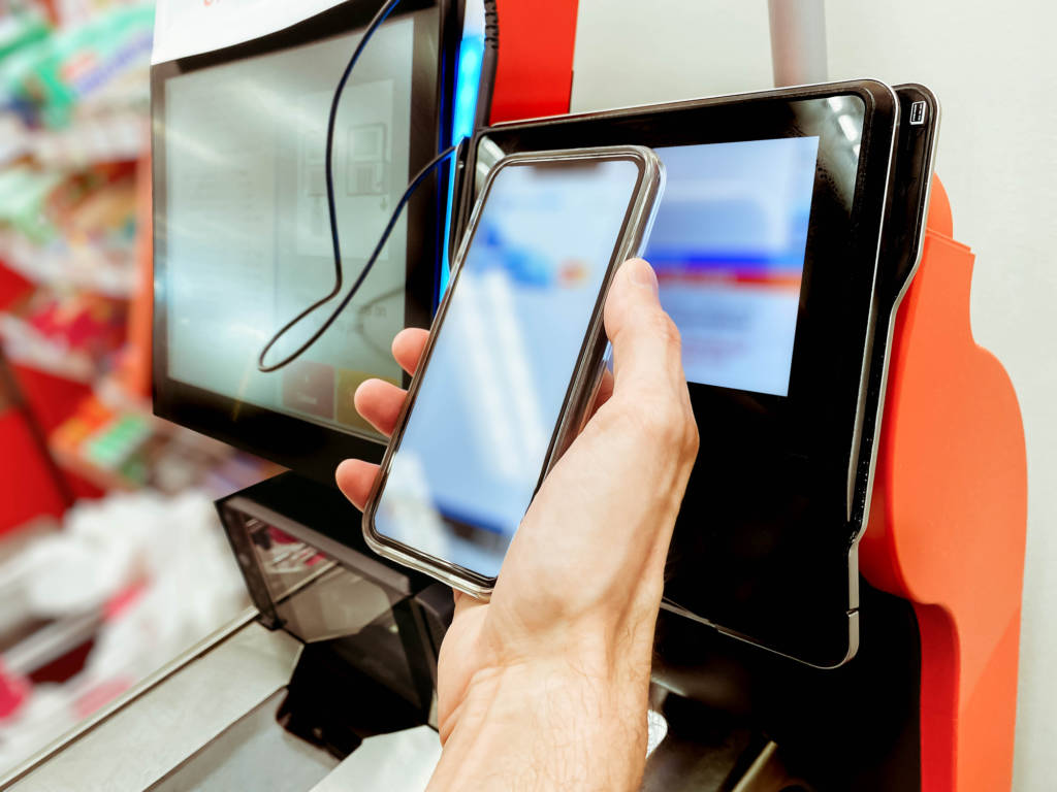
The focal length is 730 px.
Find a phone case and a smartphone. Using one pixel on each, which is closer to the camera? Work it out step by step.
Phone case: pixel (581, 370), depth ≈ 22.8 cm
Smartphone: pixel (510, 358), depth ≈ 25.1 cm
Depths: 22.8 < 25.1
Answer: phone case
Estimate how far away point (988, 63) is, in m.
0.297
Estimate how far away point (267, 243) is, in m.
0.372
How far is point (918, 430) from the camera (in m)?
0.215
